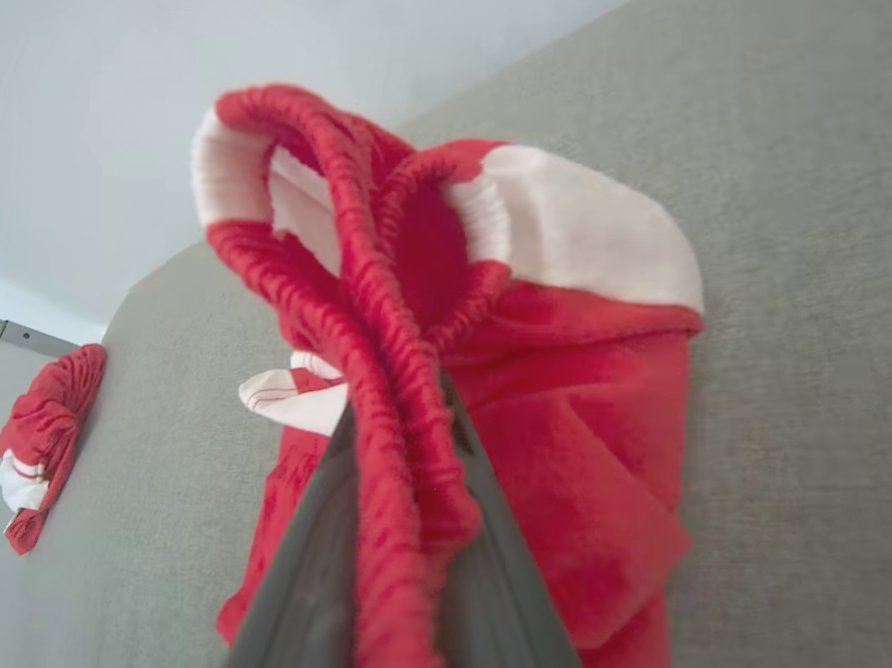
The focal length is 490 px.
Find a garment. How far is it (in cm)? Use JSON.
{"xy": [50, 409], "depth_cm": 46.6}
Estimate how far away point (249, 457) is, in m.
0.290
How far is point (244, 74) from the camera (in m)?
0.499
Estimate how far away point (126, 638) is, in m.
0.325
